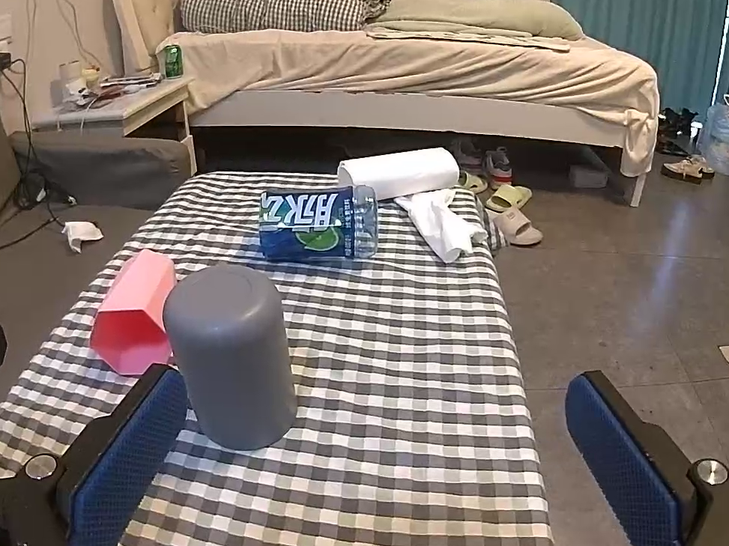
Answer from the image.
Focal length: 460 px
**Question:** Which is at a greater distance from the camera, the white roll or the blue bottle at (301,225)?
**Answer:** The white roll.

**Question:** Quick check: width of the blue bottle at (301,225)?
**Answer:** 6.5 cm.

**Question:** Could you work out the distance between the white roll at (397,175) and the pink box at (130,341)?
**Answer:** 35.4 cm.

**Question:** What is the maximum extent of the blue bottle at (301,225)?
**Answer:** 10.8 cm.

